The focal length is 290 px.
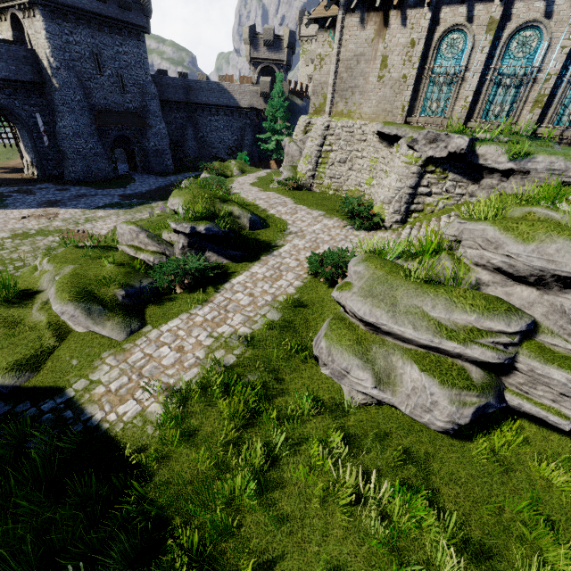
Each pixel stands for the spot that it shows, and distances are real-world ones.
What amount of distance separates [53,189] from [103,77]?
13.0 metres

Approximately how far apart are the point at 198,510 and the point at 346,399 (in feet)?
11.6

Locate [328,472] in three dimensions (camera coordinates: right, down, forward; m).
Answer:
(0.77, 3.31, 5.06)

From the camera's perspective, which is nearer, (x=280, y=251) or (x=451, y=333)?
(x=451, y=333)

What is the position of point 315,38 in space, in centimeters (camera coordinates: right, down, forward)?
(538, -4439, 5138)

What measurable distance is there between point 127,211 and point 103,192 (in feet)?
25.5

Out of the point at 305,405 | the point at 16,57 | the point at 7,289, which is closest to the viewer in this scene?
the point at 305,405

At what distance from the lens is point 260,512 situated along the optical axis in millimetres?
4520

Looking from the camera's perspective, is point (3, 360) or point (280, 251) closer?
point (3, 360)

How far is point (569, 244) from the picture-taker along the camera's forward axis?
4879mm

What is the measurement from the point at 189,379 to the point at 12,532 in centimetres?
302

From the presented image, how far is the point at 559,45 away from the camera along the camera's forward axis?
12.2 m

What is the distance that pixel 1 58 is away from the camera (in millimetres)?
24922

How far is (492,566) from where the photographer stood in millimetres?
4152

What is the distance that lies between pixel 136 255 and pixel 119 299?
9.86 ft

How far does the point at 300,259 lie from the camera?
11008 millimetres

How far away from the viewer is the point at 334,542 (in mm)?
4289

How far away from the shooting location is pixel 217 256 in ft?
34.3

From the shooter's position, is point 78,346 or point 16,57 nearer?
point 78,346

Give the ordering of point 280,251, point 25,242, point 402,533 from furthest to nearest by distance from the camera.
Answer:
point 25,242
point 280,251
point 402,533

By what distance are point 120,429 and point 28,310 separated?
16.3ft

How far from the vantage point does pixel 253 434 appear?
5.62m

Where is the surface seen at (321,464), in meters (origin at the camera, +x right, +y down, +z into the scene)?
(0.66, 3.26, 5.20)
